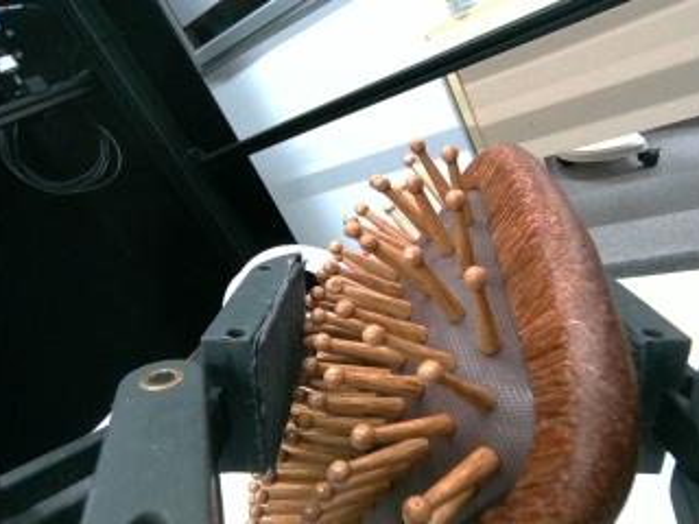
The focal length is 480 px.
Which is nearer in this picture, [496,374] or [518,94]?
[496,374]

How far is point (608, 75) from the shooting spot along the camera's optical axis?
106.5 centimetres

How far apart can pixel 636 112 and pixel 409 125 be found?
0.575m

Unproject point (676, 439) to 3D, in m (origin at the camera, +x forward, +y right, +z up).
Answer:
(0.068, 0.050, -0.027)

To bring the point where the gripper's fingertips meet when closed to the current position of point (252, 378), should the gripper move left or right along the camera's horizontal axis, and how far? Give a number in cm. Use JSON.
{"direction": "left", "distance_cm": 3.2}

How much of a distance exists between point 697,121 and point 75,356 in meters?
2.137

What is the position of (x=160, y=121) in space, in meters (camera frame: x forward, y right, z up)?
(1.339, -0.516, 0.387)

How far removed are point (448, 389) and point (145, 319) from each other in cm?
147.7

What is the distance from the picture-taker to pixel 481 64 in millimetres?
1169

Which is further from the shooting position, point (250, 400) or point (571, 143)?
point (571, 143)

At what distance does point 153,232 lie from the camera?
56.36 inches

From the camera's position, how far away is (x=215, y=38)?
1.429 metres

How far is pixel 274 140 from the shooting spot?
1200 mm

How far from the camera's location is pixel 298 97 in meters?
1.426

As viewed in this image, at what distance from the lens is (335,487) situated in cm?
8.7

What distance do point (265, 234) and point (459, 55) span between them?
0.825 metres

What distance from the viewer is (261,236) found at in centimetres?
151.0

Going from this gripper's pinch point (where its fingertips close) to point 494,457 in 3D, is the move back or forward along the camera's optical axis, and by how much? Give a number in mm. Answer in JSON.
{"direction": "back", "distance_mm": 41}

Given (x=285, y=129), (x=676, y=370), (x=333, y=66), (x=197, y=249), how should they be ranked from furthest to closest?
(x=197, y=249) > (x=333, y=66) > (x=285, y=129) > (x=676, y=370)

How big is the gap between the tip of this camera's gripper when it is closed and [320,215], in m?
1.576

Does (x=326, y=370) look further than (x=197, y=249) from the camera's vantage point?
No

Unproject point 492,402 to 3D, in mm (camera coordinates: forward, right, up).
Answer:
(74, 23, -23)

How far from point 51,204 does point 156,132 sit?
32.2cm

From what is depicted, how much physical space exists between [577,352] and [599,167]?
6.226 ft

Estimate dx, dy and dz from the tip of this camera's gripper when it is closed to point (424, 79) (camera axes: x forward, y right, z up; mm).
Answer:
(824, 134, 370)

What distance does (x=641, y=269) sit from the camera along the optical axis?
1.171m

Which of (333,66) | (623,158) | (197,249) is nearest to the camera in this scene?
(333,66)
